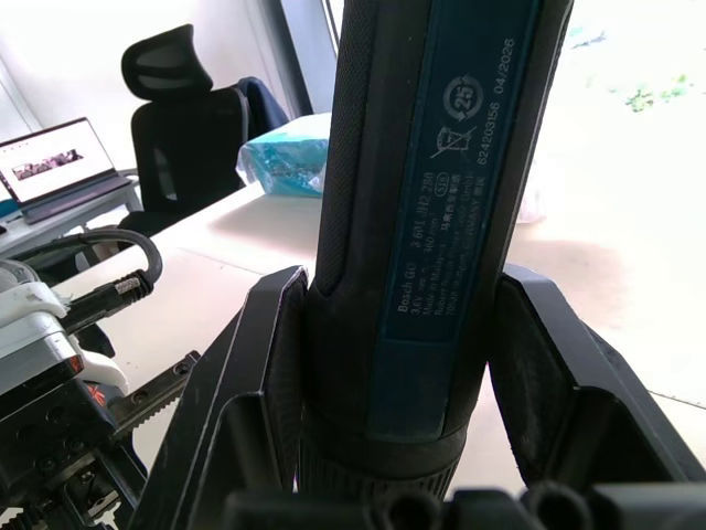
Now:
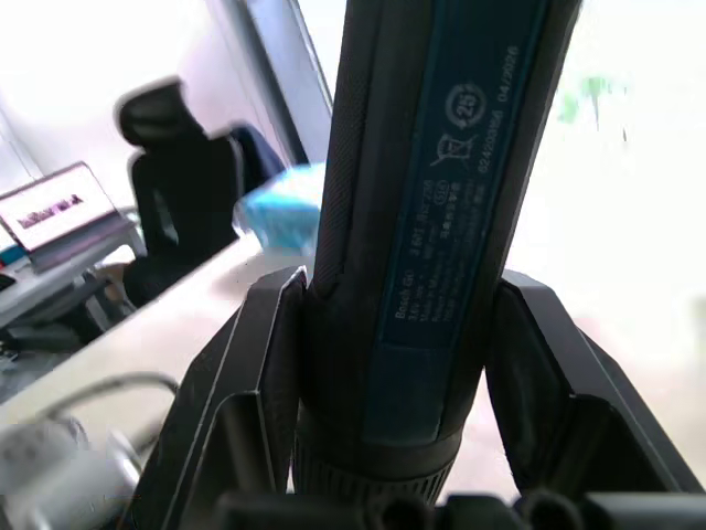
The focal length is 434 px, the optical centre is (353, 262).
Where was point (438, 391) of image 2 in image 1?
on the gripper
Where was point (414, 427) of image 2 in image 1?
on the gripper
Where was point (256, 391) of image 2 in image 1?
on the gripper
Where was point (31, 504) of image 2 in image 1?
out of view
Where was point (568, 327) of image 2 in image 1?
on the gripper
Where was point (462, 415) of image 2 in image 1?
on the gripper
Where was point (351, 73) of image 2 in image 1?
on the gripper
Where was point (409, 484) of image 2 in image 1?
on the gripper
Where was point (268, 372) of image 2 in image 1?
on the gripper
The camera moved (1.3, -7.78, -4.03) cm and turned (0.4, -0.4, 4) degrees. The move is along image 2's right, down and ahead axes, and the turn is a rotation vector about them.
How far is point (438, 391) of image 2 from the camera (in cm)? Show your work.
Match in image 1: it moves with the camera, so can't triangulate
Depth ≈ 7.8 cm
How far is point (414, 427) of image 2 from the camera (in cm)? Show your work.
Match in image 1: it moves with the camera, so can't triangulate
Depth ≈ 8.0 cm
